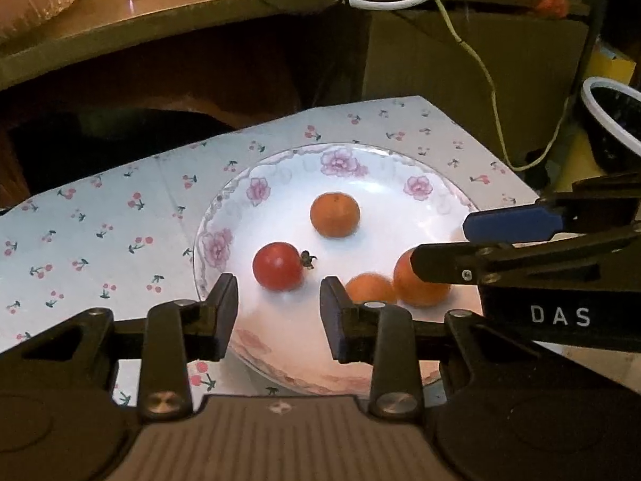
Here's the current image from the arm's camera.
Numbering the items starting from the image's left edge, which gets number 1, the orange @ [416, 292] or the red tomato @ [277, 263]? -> the red tomato
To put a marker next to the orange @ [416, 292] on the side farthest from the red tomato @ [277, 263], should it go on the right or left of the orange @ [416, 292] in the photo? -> right
